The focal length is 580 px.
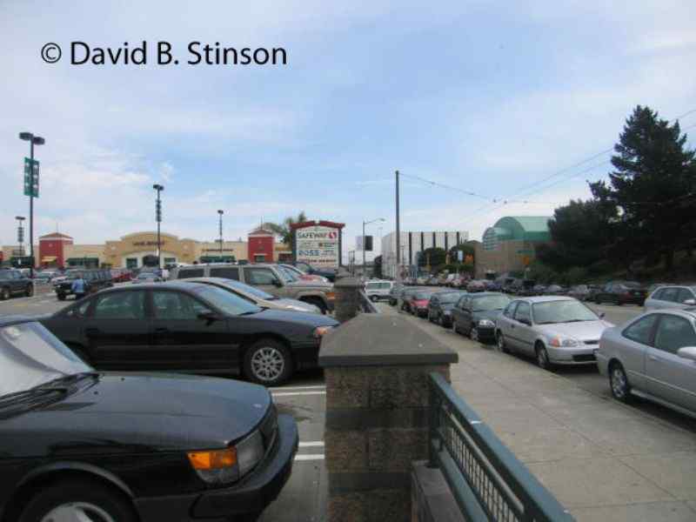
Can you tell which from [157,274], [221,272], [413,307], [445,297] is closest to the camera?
[221,272]

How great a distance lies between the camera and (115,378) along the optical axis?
4266 millimetres

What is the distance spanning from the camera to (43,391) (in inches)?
145

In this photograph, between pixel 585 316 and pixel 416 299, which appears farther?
pixel 416 299

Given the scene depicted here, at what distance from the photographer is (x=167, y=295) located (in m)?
8.24

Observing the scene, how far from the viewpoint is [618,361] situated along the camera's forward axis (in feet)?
25.7

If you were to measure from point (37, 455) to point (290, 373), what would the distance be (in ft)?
16.9

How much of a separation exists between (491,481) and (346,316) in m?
11.4

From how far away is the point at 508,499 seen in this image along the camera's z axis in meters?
1.84

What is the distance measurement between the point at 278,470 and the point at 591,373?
859 centimetres

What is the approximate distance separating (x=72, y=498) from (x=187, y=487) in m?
0.59

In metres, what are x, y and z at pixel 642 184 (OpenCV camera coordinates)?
(23.77, -6.14, 46.94)

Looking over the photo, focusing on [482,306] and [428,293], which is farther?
[428,293]

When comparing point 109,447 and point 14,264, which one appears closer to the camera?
point 109,447

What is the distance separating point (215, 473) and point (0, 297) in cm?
3455

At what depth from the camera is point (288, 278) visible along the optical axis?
16.6m

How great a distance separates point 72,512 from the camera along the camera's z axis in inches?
119

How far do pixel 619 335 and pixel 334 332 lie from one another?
5700 millimetres

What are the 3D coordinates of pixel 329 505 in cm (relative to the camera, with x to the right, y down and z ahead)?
(-11, 142, 337)

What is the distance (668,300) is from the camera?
16531mm

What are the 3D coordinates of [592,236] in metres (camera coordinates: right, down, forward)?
(23.29, -2.36, 55.31)

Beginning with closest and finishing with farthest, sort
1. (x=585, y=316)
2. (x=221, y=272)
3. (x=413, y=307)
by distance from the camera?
(x=585, y=316)
(x=221, y=272)
(x=413, y=307)

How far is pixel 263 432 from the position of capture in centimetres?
371
